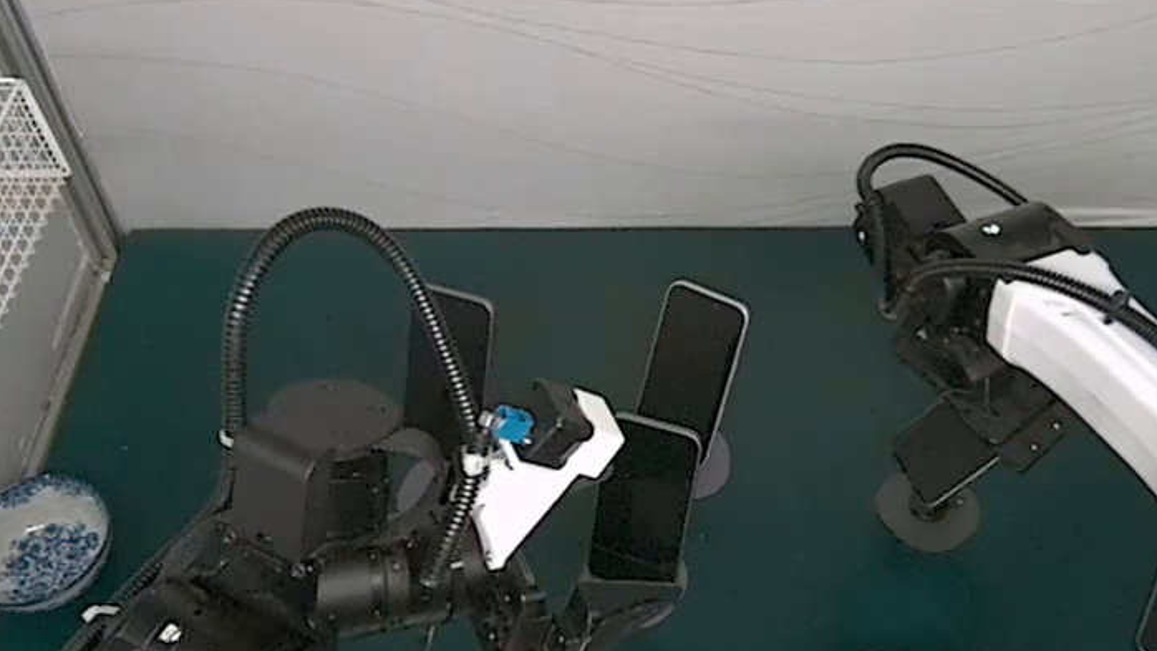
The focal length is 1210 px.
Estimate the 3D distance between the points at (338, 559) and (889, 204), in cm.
41.5
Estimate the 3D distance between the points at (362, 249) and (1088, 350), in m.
0.369
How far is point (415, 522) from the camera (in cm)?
59.5
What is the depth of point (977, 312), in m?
0.681
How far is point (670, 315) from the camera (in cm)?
98.0
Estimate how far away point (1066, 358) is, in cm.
63.6
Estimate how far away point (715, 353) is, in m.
0.964
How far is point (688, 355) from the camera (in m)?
0.974
